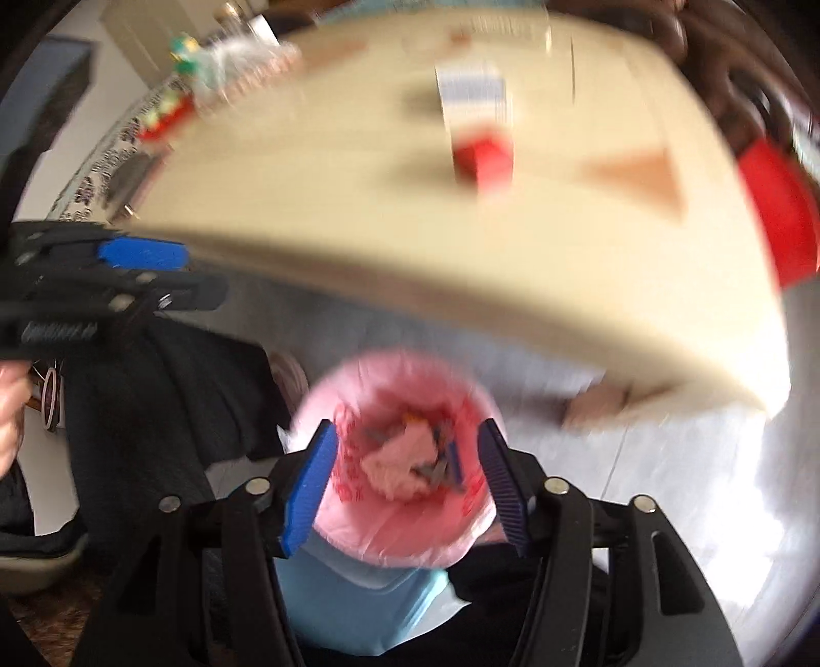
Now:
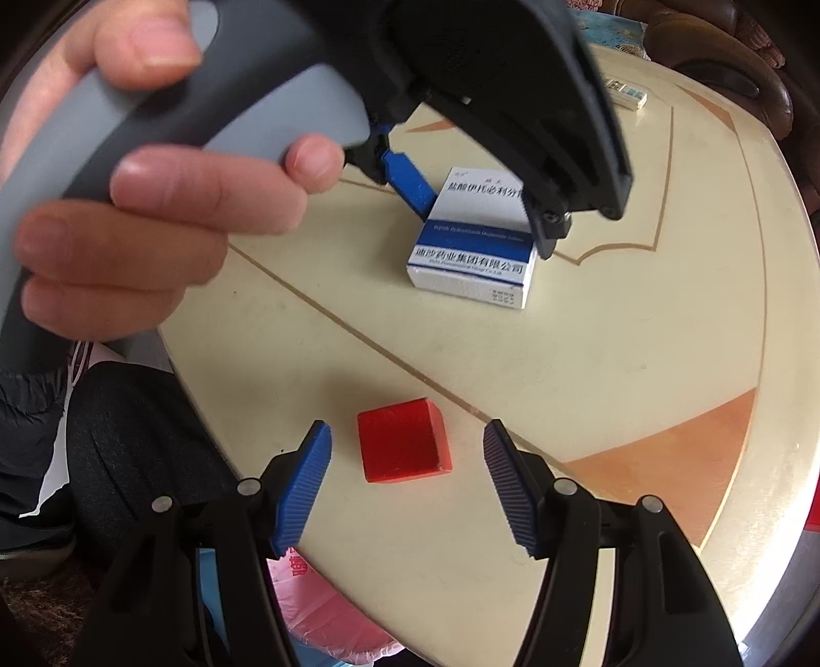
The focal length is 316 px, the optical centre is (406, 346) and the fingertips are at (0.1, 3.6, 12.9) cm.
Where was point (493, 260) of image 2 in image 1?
[487, 93]
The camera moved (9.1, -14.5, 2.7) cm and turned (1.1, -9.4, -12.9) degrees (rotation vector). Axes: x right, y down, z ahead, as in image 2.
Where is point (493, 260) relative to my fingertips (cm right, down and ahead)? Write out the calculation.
In image 1: (487, 93)
Lens distortion: too large to triangulate
Depth ≈ 14.3 cm
Right of the camera ≈ 4.2 cm
Down from the camera ≈ -4.1 cm
Offset = (right, down, depth) - fingertips = (4.2, -4.1, 14.3) - (0.1, 3.6, 12.9) = (4.1, -7.7, 1.4) cm
Between the fingers? no
